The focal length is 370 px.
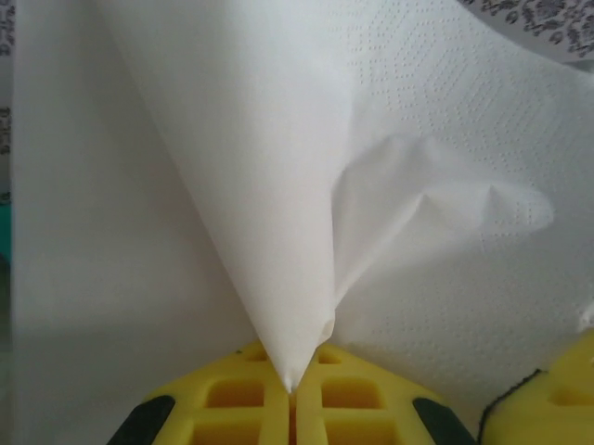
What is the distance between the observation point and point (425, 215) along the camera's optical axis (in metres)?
0.113

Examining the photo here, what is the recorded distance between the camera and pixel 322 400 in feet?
0.225

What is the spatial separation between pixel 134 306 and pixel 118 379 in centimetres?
2.3

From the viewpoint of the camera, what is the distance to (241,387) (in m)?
0.072

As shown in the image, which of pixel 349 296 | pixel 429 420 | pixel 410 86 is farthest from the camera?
pixel 410 86

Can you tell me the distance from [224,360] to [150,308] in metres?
0.050

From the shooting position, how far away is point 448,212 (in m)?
0.113

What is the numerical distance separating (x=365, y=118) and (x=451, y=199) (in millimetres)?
41

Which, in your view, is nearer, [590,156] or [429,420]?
[429,420]

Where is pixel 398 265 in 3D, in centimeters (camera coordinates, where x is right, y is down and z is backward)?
(3.2, 1.2, -10.8)

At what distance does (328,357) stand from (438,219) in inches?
2.29

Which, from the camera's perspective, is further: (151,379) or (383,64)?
(383,64)

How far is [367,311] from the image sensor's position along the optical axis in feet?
0.330

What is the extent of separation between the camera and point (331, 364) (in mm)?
76

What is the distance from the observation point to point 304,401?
0.207ft

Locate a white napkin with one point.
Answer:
(278, 185)

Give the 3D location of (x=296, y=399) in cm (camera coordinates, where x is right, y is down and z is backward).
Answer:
(0.1, 3.1, -6.6)

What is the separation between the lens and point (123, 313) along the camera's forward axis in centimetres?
11.7
